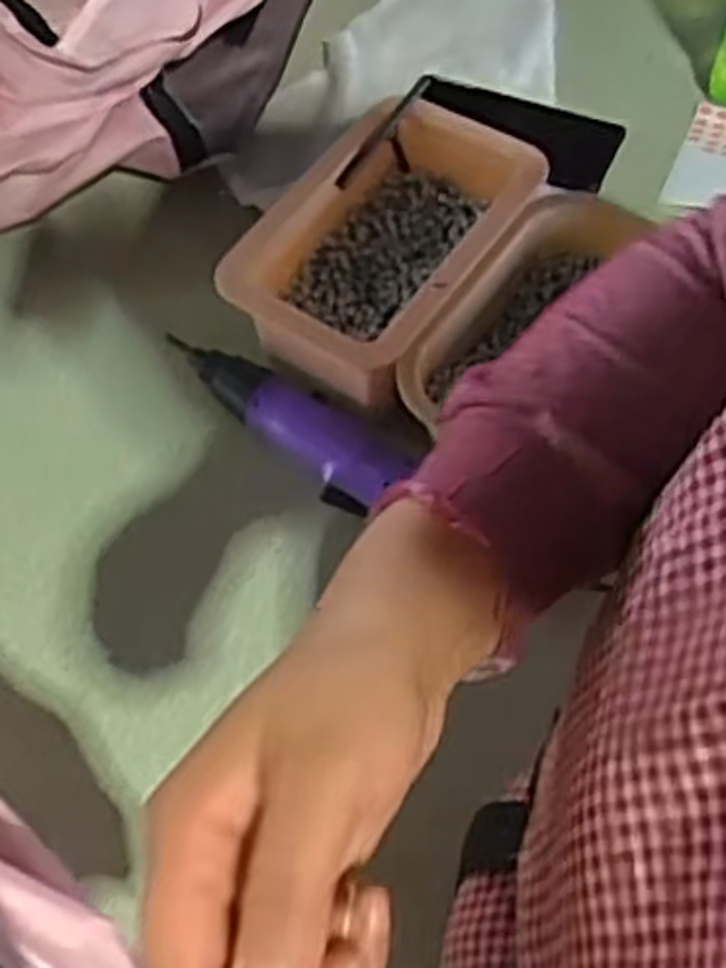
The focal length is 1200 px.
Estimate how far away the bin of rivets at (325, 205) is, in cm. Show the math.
Edge pixels: (456, 114), (280, 362)
Actual size ≈ 20.1 cm
Size in pixels = √((456 − 280)² + (362 − 114)²) = 304 px
Depth = focal length × actual size ÷ size in pixels = 1200 × 20.1 ÷ 304 = 79.3 cm
